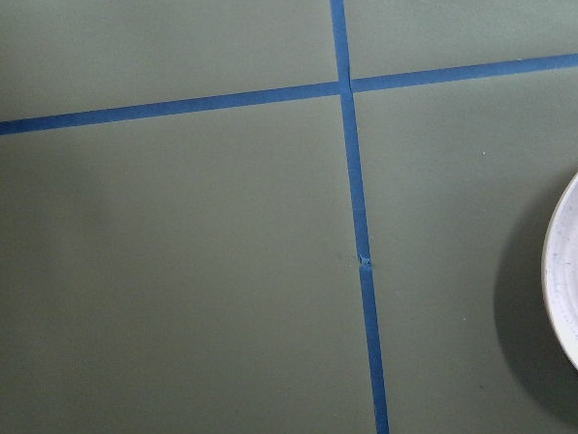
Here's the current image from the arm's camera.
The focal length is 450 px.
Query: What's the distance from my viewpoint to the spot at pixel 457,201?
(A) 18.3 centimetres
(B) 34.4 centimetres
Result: (B) 34.4 centimetres
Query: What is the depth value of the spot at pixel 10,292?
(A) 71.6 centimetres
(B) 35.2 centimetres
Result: (B) 35.2 centimetres
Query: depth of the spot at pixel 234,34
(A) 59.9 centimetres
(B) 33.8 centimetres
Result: (B) 33.8 centimetres
